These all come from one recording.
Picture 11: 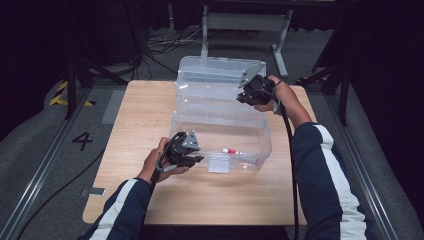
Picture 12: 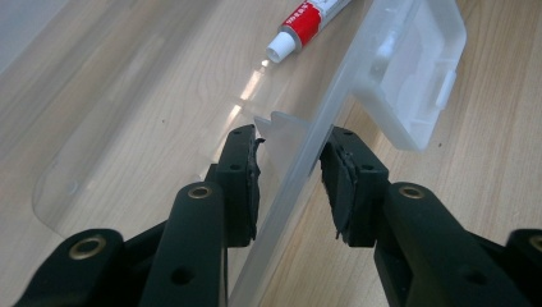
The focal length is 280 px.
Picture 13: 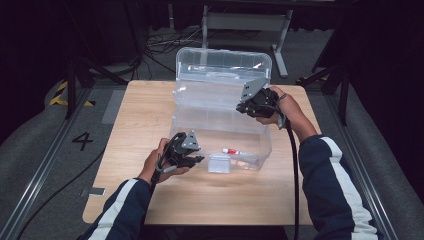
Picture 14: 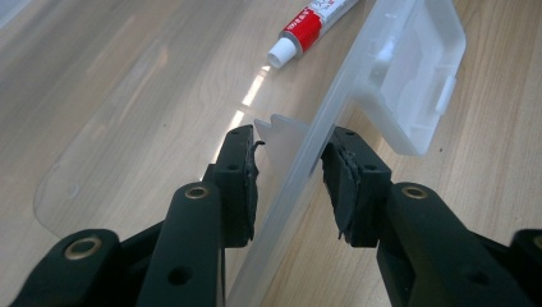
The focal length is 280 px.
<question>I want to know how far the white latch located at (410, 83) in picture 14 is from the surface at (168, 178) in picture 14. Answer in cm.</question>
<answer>About 15.2 cm, straight-line.</answer>
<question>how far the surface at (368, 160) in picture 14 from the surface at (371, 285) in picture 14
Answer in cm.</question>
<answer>~9.8 cm</answer>
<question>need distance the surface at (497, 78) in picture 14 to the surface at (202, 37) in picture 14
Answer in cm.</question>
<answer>They're about 21.6 cm apart.</answer>
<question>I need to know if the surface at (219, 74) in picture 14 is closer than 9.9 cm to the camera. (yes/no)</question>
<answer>no</answer>
